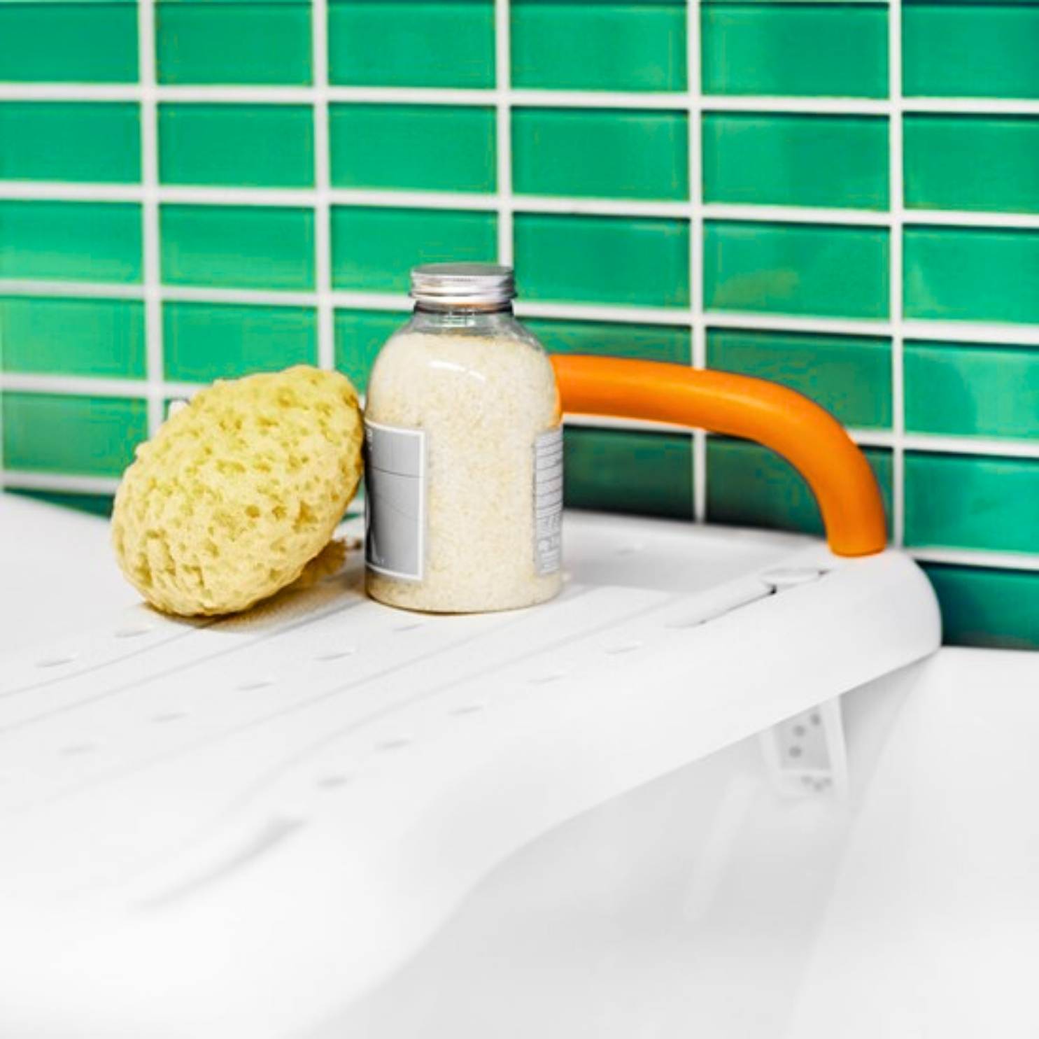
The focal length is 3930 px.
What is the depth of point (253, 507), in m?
1.675
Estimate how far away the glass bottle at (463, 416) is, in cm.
169.5
